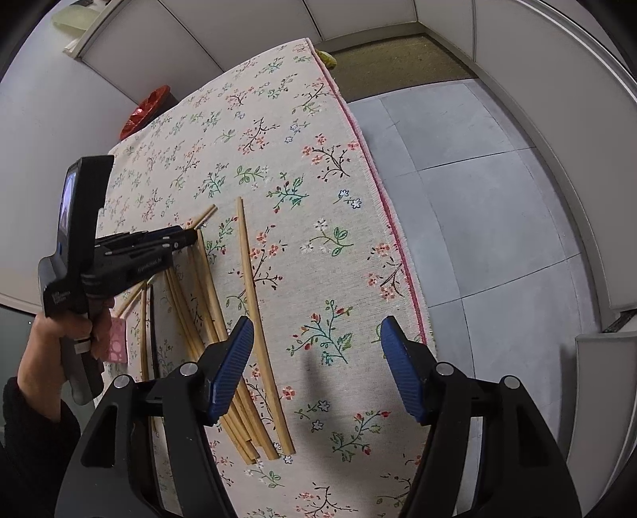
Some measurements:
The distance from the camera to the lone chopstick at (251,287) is 198 mm.
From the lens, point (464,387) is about 62 mm away.
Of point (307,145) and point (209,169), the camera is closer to point (307,145).
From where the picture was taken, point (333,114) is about 220 mm away.
